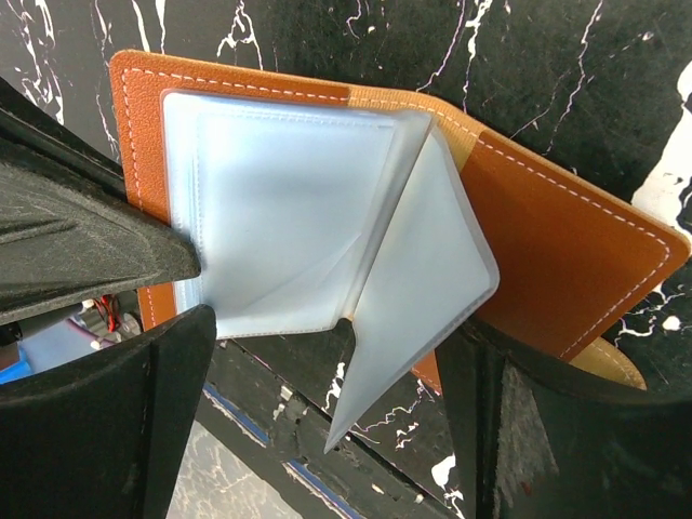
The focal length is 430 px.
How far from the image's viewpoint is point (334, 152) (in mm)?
118

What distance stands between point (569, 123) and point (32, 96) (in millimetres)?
318

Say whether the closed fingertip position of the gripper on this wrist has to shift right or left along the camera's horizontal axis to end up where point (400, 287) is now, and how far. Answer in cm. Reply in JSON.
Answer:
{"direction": "right", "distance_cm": 2.4}

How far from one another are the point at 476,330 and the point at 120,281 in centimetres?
10.4

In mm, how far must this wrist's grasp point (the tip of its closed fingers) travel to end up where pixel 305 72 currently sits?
85

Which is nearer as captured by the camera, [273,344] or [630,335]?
[630,335]

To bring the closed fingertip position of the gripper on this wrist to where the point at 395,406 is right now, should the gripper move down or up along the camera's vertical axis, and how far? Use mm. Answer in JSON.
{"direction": "down", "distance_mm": 50}

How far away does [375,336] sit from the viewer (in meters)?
0.140

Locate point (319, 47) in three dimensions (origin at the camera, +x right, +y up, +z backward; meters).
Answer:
(-0.009, 0.073, -0.143)

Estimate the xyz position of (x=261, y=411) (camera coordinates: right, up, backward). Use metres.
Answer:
(-0.057, -0.098, -0.283)

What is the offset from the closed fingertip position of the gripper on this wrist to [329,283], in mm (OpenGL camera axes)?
(2, 9, -7)

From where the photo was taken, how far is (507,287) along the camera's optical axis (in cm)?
12.8

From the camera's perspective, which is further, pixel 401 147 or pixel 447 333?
pixel 401 147

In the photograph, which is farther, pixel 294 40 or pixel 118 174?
pixel 294 40

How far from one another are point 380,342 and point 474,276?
0.053 m

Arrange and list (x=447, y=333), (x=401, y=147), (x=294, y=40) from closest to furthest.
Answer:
(x=447, y=333) → (x=401, y=147) → (x=294, y=40)

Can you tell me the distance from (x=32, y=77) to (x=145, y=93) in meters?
0.230

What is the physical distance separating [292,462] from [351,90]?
0.249 meters

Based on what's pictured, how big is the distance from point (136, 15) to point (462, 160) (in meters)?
0.165

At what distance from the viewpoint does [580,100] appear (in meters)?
0.108

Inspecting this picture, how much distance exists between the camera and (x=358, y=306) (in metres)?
0.165

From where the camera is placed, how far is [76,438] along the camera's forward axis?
6.9cm

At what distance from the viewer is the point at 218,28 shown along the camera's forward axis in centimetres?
16.5

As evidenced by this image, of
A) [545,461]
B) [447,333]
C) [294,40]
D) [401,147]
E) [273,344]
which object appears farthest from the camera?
[273,344]

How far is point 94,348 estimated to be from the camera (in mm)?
420

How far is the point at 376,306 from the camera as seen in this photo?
145 millimetres

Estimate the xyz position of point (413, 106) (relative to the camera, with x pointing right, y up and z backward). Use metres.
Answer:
(0.019, 0.044, -0.119)
